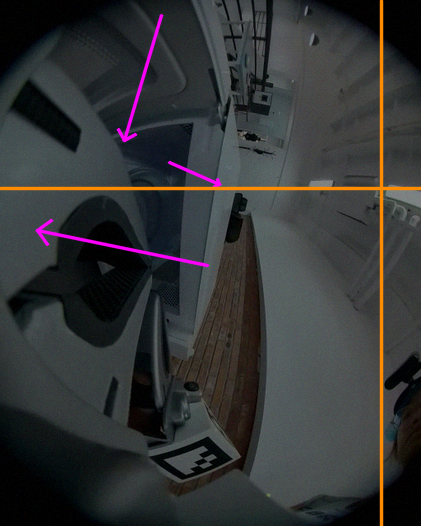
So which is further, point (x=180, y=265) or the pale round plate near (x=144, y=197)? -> The farther one is the pale round plate near (x=144, y=197).
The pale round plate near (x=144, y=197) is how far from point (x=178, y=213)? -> It's about 17 cm.
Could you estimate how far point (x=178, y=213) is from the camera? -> Roughly 42 cm.
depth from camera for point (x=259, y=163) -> Close to 323 cm.
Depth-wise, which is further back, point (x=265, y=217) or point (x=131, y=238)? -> Point (x=265, y=217) is further away.
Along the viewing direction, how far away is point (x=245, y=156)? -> Approximately 322 cm.
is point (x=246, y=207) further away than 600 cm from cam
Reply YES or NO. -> NO
